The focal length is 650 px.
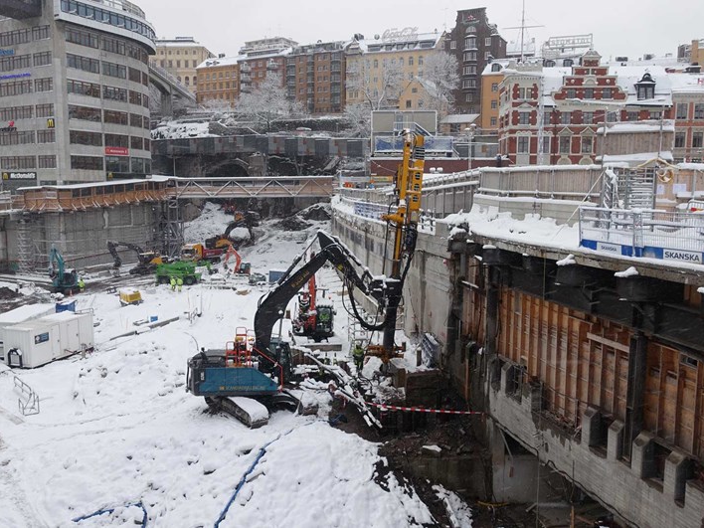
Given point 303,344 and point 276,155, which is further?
point 276,155

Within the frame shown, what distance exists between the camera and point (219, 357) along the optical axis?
20098 millimetres

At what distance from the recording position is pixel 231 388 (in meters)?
19.3

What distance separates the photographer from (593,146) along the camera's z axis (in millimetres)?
50452

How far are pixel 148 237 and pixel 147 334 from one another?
3600 centimetres

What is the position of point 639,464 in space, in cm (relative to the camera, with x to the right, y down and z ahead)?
(498, 348, 1131)

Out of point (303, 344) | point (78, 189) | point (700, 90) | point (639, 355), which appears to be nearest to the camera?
point (639, 355)

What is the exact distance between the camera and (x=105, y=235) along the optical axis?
5890cm

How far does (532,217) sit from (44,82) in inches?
2202

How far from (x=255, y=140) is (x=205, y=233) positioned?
12.8m

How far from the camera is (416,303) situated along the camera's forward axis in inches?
957

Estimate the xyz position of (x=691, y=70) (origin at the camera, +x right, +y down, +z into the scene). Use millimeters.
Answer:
(32194, -18394, 61988)

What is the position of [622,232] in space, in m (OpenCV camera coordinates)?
(4.55, -0.53, 10.97)

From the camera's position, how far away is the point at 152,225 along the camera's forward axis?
6451cm

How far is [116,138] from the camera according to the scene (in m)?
65.2

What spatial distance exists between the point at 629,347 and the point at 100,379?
19.2 m

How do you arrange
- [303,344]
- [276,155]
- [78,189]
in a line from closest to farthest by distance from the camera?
[303,344], [78,189], [276,155]

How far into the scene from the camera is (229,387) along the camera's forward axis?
19.3 metres

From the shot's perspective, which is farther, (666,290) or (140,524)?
(140,524)

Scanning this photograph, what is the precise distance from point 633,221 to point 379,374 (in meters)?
11.4

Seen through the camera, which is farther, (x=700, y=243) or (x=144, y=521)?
(x=144, y=521)

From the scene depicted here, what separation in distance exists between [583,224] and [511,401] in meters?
5.53

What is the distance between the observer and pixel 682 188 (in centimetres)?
1504
